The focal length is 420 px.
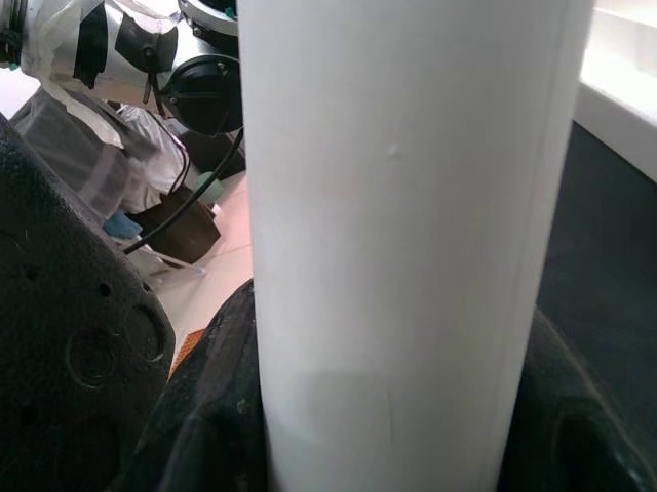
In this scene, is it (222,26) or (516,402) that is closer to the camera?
(516,402)

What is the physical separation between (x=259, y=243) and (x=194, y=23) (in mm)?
271

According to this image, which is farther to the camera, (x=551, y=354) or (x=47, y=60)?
(x=47, y=60)

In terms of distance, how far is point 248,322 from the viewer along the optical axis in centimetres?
6.9

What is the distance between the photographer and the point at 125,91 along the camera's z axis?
0.30 m

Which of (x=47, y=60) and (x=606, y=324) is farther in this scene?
(x=47, y=60)

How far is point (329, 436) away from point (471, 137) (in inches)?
1.73

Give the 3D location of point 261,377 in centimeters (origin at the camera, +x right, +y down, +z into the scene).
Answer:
(-1.0, 2.0, 6.2)

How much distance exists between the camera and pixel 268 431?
61mm

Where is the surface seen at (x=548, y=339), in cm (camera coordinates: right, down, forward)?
(3.4, 1.5, 6.4)

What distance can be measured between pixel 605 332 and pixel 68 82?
1.131 ft

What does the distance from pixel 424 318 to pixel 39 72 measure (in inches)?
12.87

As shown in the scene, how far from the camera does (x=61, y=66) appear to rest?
277 millimetres

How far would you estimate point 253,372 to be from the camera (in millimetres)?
61

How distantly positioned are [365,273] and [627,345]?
13.0 centimetres

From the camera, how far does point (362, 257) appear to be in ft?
0.17

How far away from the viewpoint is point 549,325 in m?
0.07

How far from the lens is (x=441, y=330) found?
2.13 inches

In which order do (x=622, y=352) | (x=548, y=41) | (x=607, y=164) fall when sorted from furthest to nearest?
(x=607, y=164), (x=622, y=352), (x=548, y=41)

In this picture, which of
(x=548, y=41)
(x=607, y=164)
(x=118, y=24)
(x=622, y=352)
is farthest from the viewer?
(x=118, y=24)

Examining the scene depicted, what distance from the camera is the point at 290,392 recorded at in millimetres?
58

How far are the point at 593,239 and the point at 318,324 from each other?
0.17 m

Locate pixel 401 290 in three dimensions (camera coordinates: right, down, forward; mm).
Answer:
(9, 6, 54)
